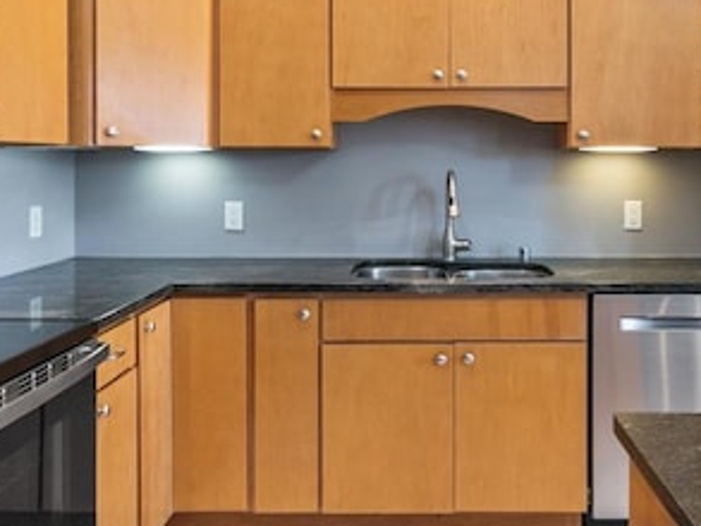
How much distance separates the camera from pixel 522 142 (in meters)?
3.16

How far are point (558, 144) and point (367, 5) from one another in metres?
0.98

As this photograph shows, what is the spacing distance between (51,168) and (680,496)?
2.80 m

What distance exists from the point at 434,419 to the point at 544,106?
1214mm

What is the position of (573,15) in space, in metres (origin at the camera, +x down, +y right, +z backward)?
(-0.93, 0.84, -2.76)

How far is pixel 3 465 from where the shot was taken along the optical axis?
168cm

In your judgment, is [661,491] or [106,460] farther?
[106,460]

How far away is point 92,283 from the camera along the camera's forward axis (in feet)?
8.94

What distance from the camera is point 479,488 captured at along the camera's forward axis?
2709mm

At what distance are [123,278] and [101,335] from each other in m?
0.66

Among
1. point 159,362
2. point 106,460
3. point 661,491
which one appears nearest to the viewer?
point 661,491

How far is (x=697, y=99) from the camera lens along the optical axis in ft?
9.05

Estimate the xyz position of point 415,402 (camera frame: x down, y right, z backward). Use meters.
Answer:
(0.47, 0.23, -2.69)

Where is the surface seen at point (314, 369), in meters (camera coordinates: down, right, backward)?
(0.35, -0.11, -2.72)

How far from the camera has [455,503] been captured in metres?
2.72

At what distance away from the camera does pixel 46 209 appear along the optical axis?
315cm

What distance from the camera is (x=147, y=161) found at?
3315 mm

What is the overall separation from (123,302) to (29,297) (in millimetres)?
330

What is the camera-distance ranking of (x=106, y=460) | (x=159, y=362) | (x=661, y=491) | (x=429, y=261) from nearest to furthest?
(x=661, y=491), (x=106, y=460), (x=159, y=362), (x=429, y=261)

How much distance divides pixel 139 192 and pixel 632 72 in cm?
206

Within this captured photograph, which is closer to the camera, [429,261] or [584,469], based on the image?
[584,469]

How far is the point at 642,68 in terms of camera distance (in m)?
2.77

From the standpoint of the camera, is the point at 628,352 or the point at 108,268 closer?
the point at 628,352
